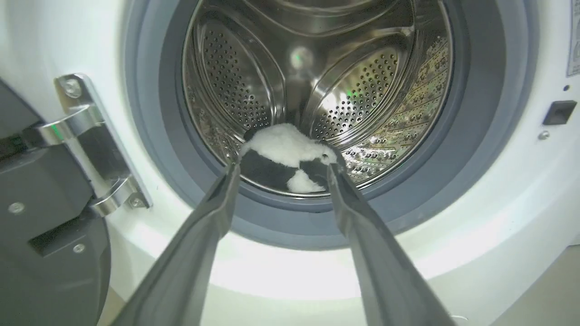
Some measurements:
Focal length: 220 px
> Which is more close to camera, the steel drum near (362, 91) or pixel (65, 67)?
pixel (65, 67)
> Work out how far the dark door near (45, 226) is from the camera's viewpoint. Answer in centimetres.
16.2 cm
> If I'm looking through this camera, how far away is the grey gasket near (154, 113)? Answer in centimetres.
18.9 cm
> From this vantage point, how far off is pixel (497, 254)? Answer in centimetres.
25.3 cm
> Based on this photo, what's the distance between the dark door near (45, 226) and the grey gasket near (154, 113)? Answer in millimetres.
119 mm
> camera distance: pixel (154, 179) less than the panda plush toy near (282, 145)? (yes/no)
yes
